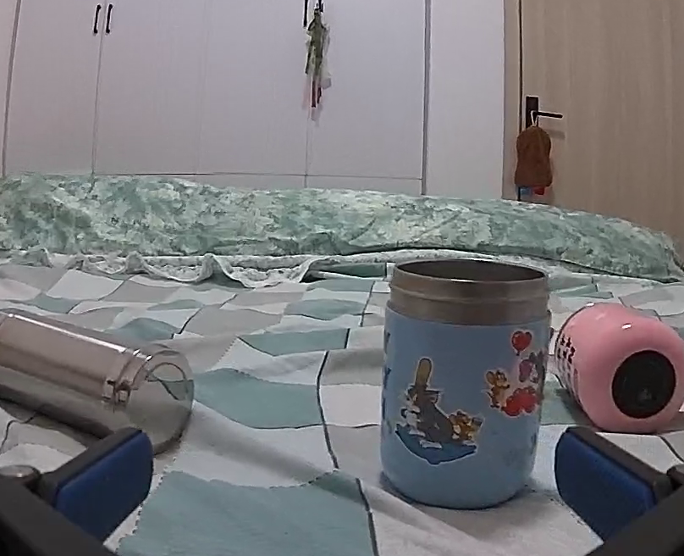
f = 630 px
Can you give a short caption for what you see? Blue cartoon-decorated container on a checked bedspread
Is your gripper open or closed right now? My gripper is open, with its two blue-padded fingers spread apart.
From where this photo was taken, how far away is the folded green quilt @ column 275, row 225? roughly 125.3 centimeters
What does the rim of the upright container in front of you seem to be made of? The rim looks like it is made of metal, probably stainless steel.
